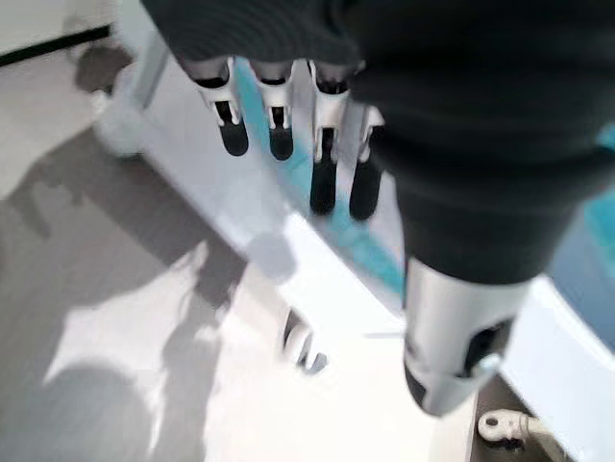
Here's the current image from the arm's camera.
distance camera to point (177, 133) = 35.9 centimeters
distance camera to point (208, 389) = 55.3 centimeters
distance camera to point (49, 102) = 49.7 centimeters
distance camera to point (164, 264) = 55.7 centimeters
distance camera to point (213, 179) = 37.1 centimeters
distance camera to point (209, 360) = 56.5 centimeters
